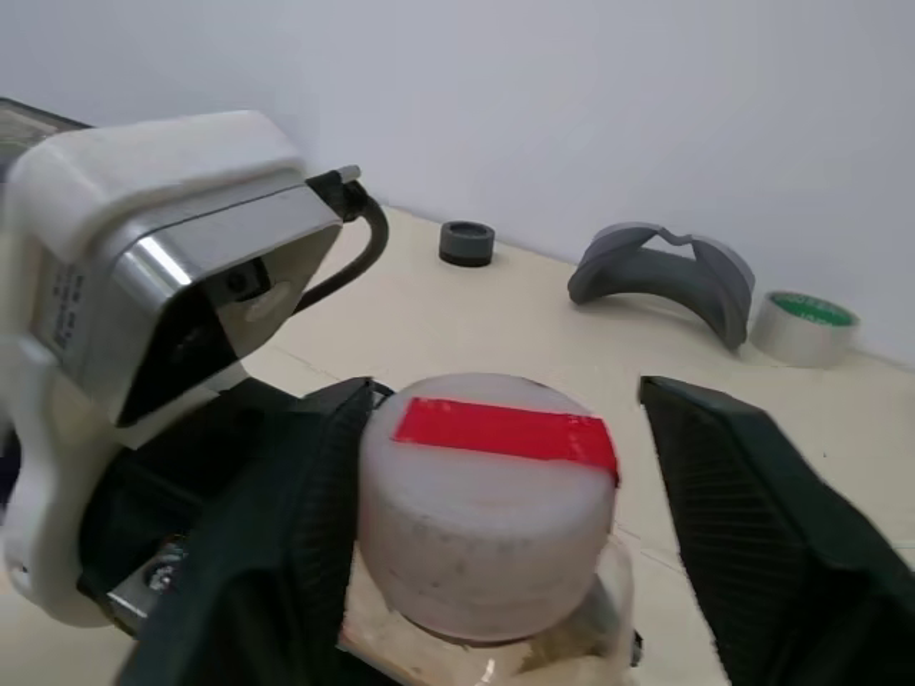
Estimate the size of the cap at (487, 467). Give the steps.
True span ≈ 4.4 cm
Opposite edges: (485, 640), (489, 375)
Span in pixels = √((489 - 485)² + (640 - 375)²) = 265 px
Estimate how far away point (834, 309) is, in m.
0.56
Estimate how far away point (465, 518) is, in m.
0.08
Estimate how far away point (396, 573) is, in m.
0.08
